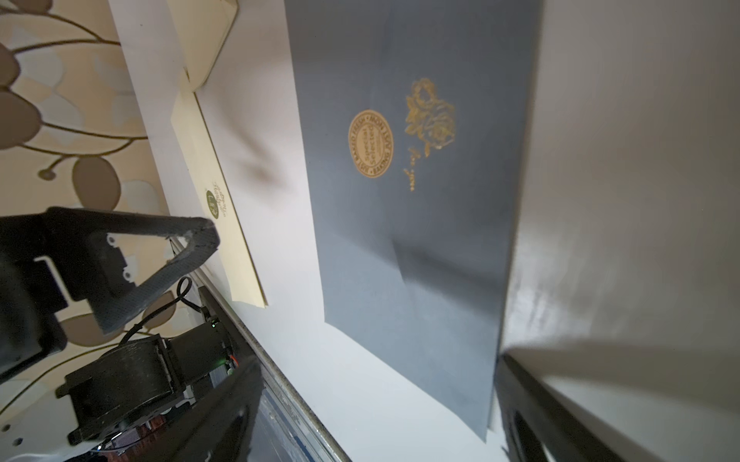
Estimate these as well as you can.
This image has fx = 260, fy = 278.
| pre-approach TCP alignment for the dark grey paper envelope at pixel (425,61) (inches) | right: 0.6, up: 3.7 |
| in-plane offset from the gripper's centerline to the smaller cream paper envelope at pixel (188,124) (inches) | left: 7.9, up: 2.2 |
| gripper tip distance to the round gold seal (inches) | 3.5 |
| the smaller cream paper envelope at pixel (188,124) depth (from camera) (inches) | 10.8 |
